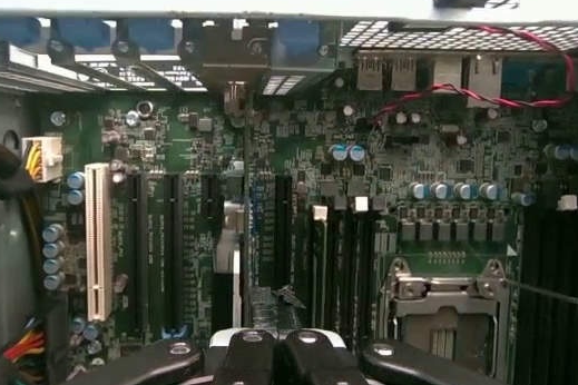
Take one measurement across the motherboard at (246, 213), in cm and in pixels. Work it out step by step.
Actual size ≈ 27.3 cm
Edge pixels: (44, 209), (522, 220)
Size in the image = √((522 - 44)² + (220 - 209)²) = 478 px
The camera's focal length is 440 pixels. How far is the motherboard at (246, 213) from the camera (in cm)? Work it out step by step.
Distance = focal length × actual size / size in the image = 440 × 27.3 / 478 = 25.1 cm
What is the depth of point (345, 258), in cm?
24.8
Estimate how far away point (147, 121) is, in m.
0.244
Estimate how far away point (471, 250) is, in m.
0.251
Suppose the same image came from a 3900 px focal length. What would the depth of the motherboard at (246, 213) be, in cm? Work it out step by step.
Distance = focal length × actual size / size in the image = 3900 × 27.3 / 478 = 222.7 cm
